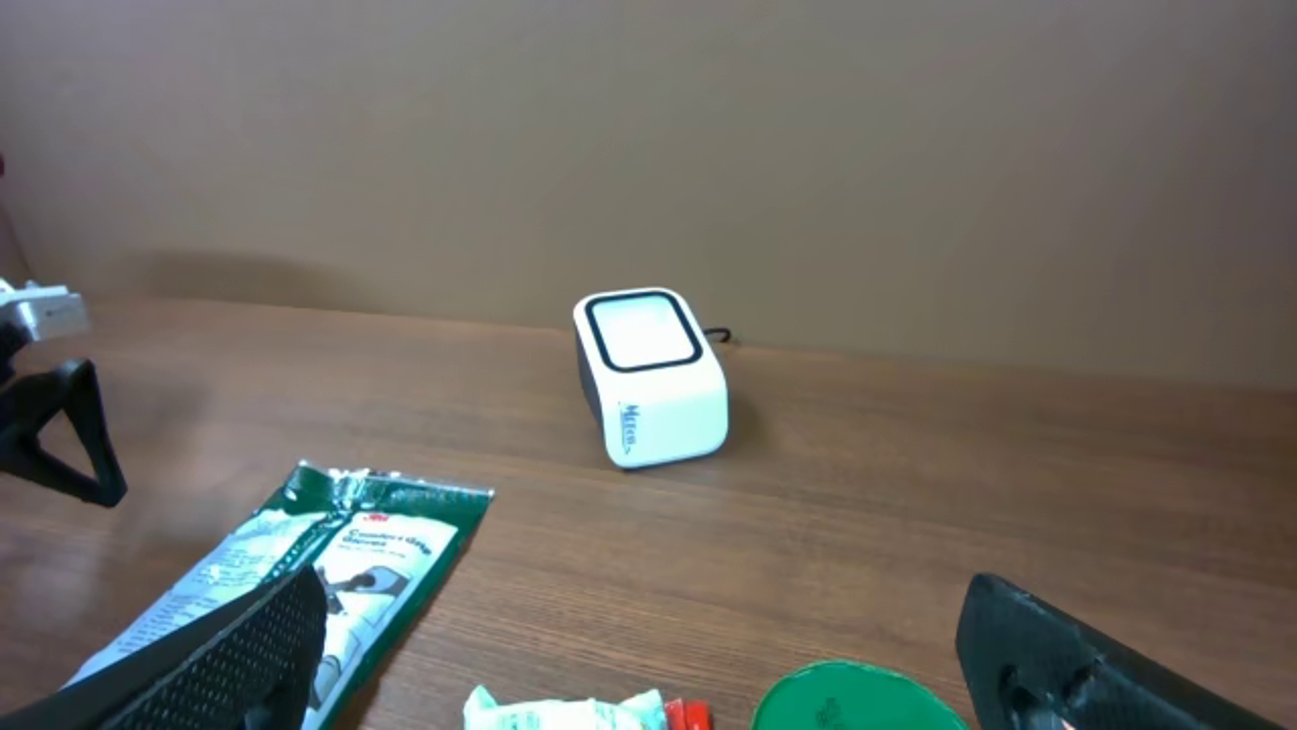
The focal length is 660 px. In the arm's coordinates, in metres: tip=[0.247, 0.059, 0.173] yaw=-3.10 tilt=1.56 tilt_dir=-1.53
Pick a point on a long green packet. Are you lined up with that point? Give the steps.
Long green packet: at (375, 526)
Going straight down, the gripper lands: below the picture
Error right in the picture ≈ -0.157 m
Error up in the picture ≈ 0.227 m
Picture right, in the arm's axes = (cos(yaw), sin(yaw)) = (cos(-3.10), sin(-3.10)) = (-0.999, -0.042)
Picture up, in the arm's axes = (-sin(yaw), cos(yaw)) = (0.042, -0.999)
Move = error right × picture right + error up × picture up = -0.157 × (-0.999, -0.042) + 0.227 × (0.042, -0.999) = (0.166, -0.220) m
New position = tip + move = (0.247, 0.059) + (0.166, -0.220) = (0.413, -0.161) m
Distance to move = √(0.166² + (-0.220)²) = 0.276 m
Lined up (within 0.02 m)? 0.276 ≥ 0.02, so no
